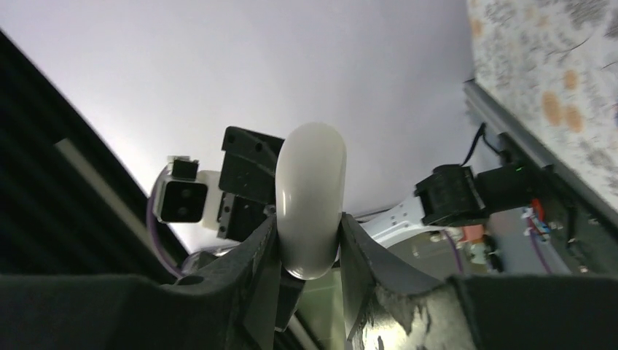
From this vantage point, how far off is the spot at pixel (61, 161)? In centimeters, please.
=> Approx. 185.8 cm.
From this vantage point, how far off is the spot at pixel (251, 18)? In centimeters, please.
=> Approx. 64.3 cm.
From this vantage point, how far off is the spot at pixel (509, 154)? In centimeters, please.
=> Approx. 47.7 cm.
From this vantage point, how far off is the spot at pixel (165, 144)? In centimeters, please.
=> Approx. 83.8 cm.
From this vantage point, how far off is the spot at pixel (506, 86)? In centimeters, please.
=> Approx. 45.0 cm.
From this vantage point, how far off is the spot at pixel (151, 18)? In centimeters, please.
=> Approx. 66.1 cm.
